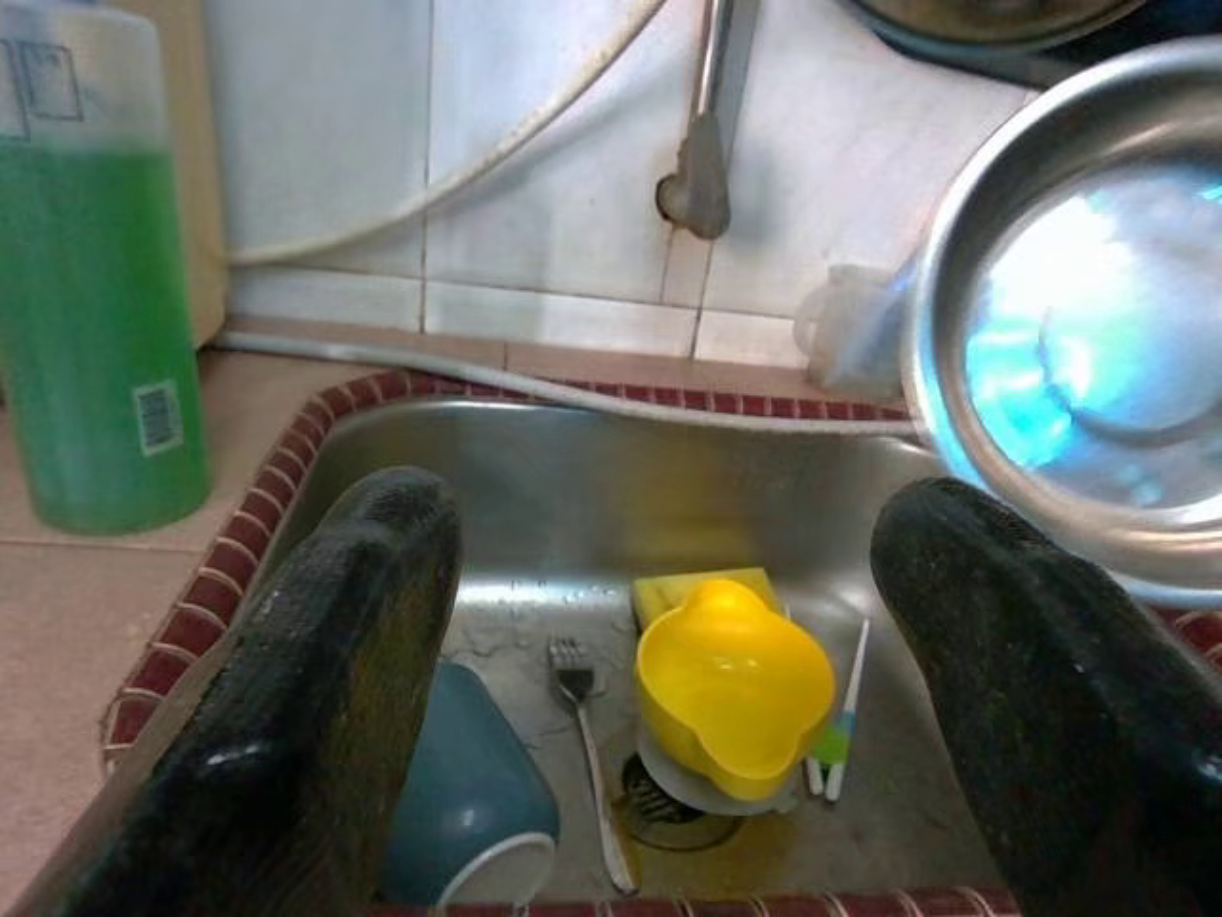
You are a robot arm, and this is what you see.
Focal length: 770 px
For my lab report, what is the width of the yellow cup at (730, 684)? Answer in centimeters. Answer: Somewhere near 10.8 cm.
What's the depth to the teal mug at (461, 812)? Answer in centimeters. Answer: 31.0 cm from the camera.
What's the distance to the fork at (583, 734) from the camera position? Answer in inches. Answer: Roughly 17.2 in.
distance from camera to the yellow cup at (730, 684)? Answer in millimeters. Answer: I'd say 422 mm.
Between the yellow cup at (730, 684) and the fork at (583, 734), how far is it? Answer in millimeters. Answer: ~90 mm
